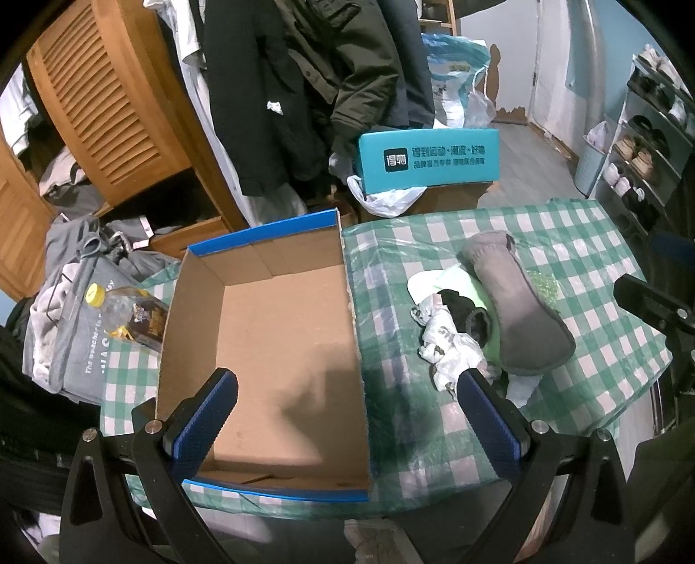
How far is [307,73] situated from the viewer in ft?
1.410

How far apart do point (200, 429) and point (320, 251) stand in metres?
0.318

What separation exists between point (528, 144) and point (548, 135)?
268 millimetres

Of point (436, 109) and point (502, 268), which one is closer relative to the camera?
point (502, 268)

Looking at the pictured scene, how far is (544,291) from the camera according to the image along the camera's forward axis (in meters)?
0.330

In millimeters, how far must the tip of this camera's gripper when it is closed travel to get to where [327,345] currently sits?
220

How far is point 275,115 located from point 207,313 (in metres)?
0.442

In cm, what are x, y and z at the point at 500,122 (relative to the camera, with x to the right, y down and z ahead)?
(105.8, -116.6, 132.4)

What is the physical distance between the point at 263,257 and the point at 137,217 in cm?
81.5

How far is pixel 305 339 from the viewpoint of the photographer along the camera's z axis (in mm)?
356

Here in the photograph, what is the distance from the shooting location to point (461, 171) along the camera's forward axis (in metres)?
0.528

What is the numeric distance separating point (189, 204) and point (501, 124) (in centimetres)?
193.0

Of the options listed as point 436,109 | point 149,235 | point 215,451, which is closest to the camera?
point 215,451

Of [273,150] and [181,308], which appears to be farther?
[273,150]

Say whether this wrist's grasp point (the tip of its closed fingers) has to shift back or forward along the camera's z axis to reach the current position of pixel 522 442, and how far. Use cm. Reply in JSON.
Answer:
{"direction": "back", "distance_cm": 7.6}

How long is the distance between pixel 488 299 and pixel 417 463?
0.744 ft

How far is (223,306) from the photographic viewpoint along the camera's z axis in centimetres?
40.4

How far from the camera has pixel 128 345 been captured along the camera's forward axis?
1.296ft

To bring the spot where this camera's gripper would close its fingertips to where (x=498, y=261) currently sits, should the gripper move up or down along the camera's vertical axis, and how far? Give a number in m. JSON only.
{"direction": "up", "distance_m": 0.075}

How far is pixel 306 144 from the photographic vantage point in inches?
20.68

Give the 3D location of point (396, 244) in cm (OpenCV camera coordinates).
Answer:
(7.8, -7.4, 40.1)

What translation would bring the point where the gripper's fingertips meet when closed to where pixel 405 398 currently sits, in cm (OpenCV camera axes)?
(6.9, 8.8, 15.5)

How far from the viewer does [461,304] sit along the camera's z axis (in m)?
0.315

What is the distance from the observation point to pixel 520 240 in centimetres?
38.6

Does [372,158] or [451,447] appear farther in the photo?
[372,158]

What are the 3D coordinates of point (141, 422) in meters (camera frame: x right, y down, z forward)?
(-0.349, 0.222, 0.313)

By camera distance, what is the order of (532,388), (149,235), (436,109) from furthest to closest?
(149,235)
(436,109)
(532,388)
